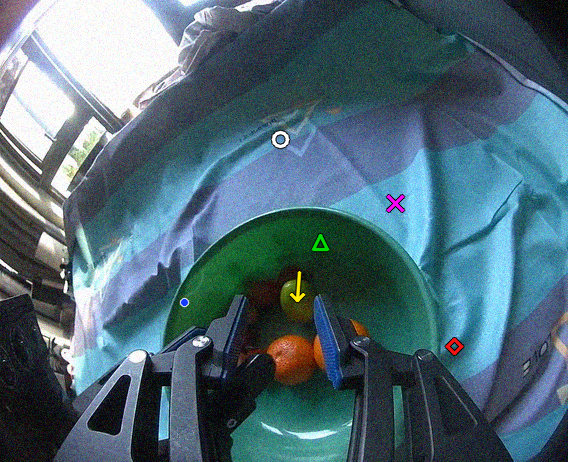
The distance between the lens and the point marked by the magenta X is 8.5 inches.
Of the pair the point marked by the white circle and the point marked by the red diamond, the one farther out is the point marked by the white circle.
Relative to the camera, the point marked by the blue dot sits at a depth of 7.2 inches.
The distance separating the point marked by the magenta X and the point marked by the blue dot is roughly 9.4 inches.
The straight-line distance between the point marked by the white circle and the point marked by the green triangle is 10.0 inches.
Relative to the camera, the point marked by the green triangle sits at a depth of 7.3 inches.
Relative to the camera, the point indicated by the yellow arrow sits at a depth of 6.9 inches.
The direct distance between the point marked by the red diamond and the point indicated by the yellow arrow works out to 5.7 inches.
